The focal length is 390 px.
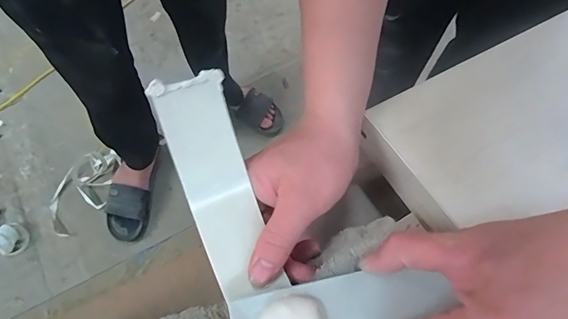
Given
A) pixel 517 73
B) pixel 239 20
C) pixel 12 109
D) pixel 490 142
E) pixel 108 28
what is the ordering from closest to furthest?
pixel 490 142 < pixel 517 73 < pixel 108 28 < pixel 12 109 < pixel 239 20

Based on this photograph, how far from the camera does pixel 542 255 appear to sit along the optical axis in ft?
0.662

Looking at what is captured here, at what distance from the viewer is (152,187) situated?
103.5cm

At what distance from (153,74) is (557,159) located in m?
1.223

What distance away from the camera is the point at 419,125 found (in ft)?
1.050

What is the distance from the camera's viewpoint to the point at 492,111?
1.095ft

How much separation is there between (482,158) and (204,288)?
274 millimetres

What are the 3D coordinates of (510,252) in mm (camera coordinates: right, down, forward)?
(118, 48, 207)

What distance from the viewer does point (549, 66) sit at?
35.6 centimetres

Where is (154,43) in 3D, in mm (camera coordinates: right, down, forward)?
(-448, -399, 1326)

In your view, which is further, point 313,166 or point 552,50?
point 552,50

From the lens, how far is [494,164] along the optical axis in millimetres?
307

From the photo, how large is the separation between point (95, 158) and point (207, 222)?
97.8 centimetres

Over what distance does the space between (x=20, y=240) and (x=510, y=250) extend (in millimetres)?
1159

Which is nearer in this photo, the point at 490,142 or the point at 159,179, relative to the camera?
the point at 490,142

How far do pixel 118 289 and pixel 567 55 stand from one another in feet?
1.529

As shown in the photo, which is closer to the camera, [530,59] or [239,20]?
[530,59]

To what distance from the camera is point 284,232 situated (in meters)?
0.252

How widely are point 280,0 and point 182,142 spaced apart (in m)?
1.354

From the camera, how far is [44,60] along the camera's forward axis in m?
1.396

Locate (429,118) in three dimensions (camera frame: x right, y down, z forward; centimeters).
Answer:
(11.9, -3.4, 32.4)

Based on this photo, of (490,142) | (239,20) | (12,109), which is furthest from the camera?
(239,20)

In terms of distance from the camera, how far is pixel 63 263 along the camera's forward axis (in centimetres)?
98.6
